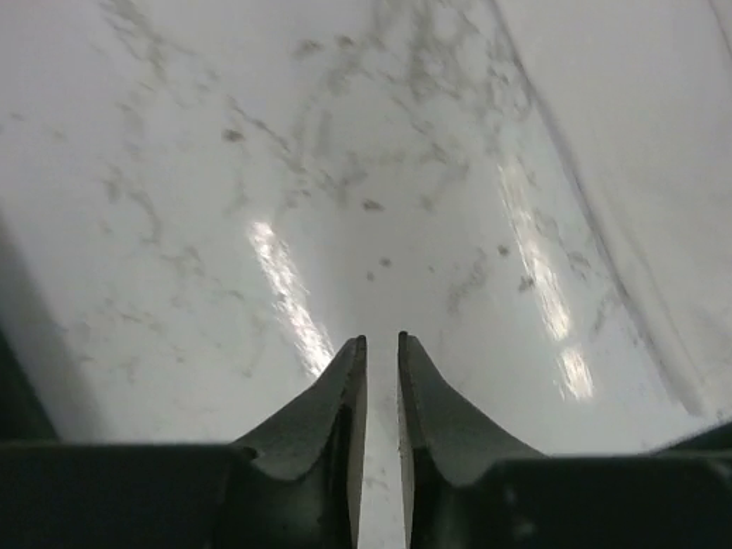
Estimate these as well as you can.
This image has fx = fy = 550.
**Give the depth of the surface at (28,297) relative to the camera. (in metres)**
0.316 m

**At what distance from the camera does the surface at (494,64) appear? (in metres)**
0.307 m

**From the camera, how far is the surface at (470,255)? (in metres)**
0.325 m

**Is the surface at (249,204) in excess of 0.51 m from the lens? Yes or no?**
no

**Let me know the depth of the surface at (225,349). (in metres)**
0.328 m

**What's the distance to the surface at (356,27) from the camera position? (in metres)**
0.300 m

